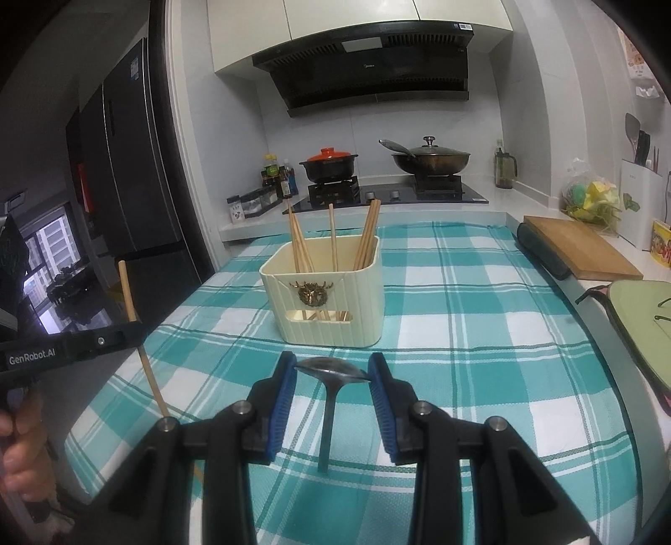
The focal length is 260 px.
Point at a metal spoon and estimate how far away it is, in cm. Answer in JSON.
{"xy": [334, 371], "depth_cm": 10.7}
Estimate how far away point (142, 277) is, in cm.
115.9
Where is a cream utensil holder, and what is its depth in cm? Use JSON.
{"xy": [355, 294], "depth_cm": 31.4}
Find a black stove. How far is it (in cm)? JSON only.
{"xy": [346, 193], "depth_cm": 98.5}
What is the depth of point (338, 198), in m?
0.979
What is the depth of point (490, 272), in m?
0.463
